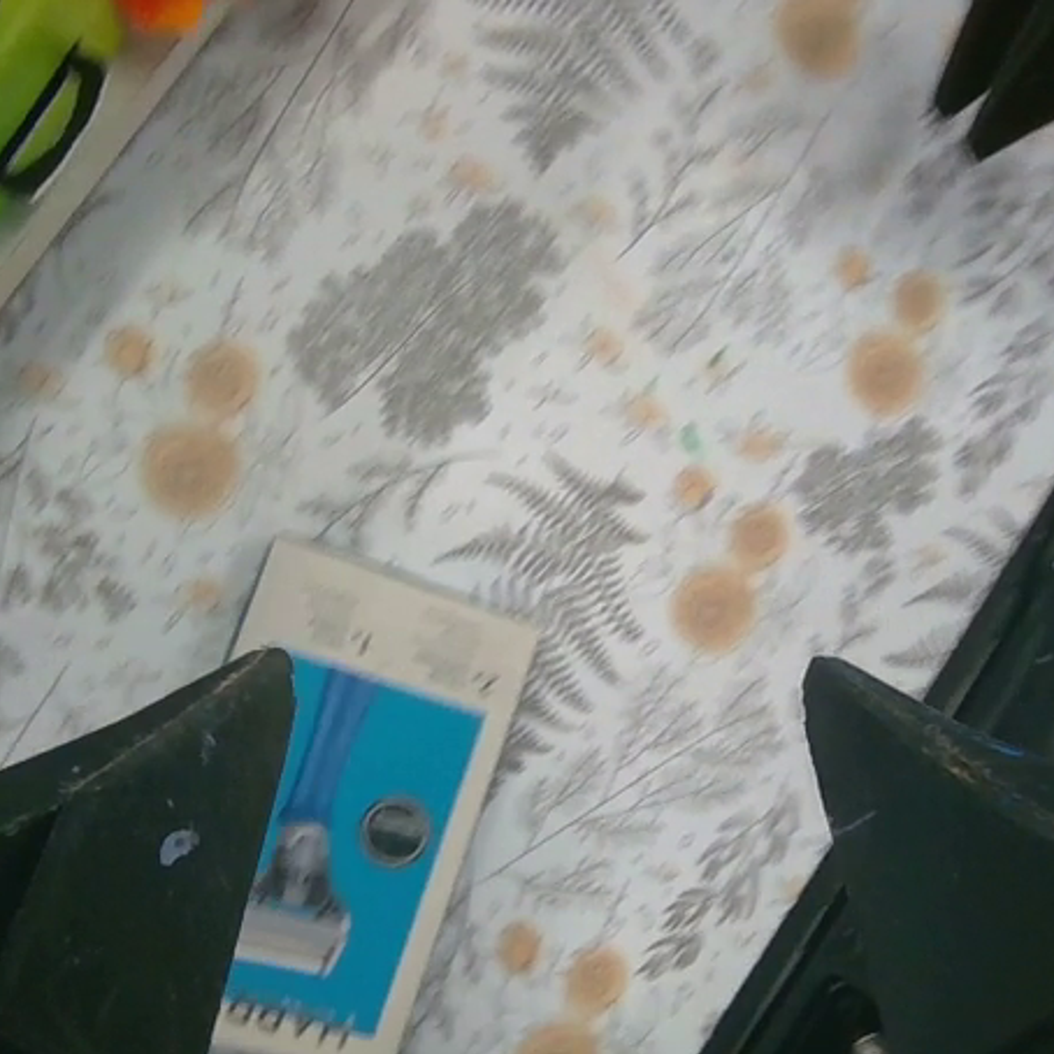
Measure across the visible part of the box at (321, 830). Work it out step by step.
Actual span: about 18.7 cm
Edges: (247, 1052), (406, 583)
Apparent span = sqrt((406 - 247)^2 + (1052 - 583)^2) = 495 px
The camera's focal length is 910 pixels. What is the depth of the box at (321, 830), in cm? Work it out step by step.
Distance = focal length * actual span / apparent span = 910 * 18.7 / 495 = 34.4 cm
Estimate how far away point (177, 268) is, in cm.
38.0
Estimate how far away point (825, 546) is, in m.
0.44
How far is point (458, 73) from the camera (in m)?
0.41
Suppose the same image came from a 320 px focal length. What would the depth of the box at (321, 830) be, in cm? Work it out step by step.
Distance = focal length * actual span / apparent span = 320 * 18.7 / 495 = 12.1 cm
